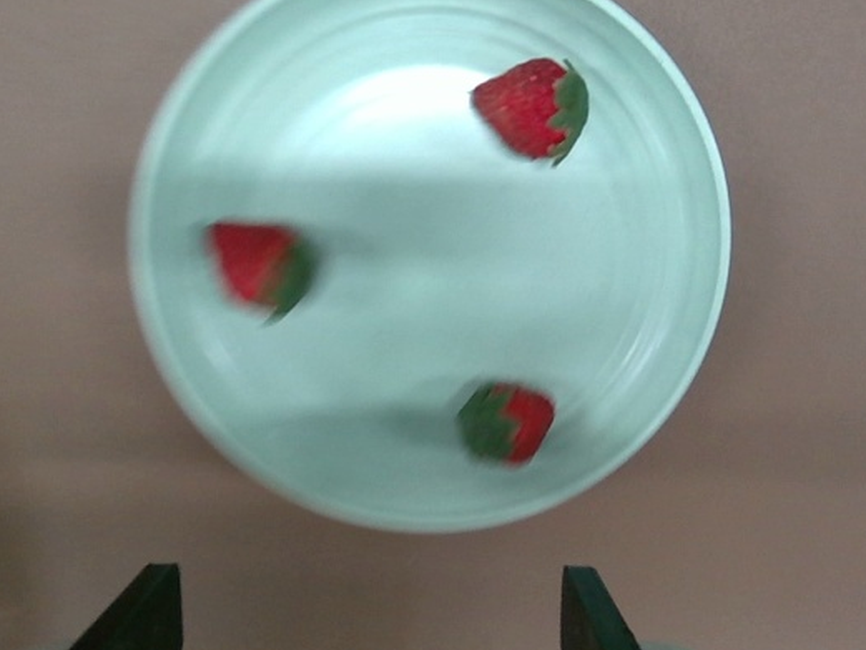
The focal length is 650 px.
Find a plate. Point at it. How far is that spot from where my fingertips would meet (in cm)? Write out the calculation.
Where the fingertips would meet: at (373, 580), depth ≈ 16.4 cm
Plate: at (376, 147), depth ≈ 22.2 cm
Forward = object depth − fingertip depth = 22.2 − 16.4 = 5.8 cm
Right of the fingertips ≈ -0.3 cm
Down from the fingertips ≈ -12.7 cm
Total distance = √(forward² + right² + down²) = √(5.8² + (-0.3)² + (-12.7)²) = 14.0 cm
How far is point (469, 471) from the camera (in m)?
0.253
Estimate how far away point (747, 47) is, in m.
0.215
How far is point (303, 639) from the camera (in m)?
0.297
